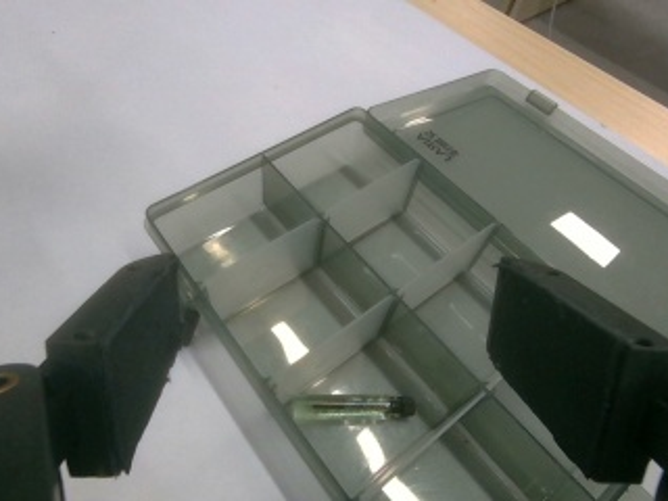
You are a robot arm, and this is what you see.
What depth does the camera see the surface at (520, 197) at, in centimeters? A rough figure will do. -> It's 28 centimeters away.
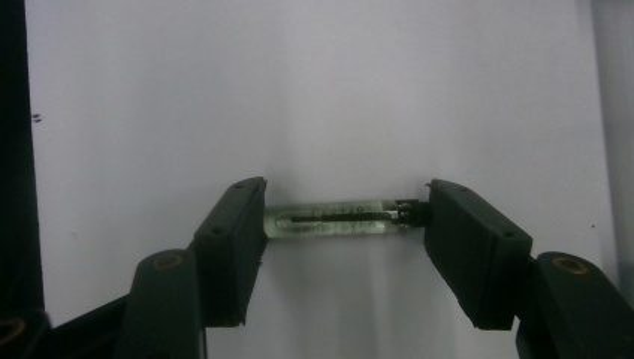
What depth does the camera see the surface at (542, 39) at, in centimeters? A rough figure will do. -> It's 11 centimeters away.
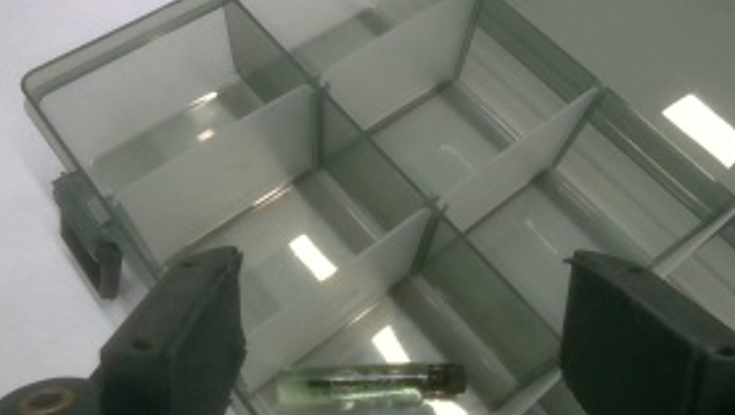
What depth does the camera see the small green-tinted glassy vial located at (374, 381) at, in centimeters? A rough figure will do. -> It's 16 centimeters away.
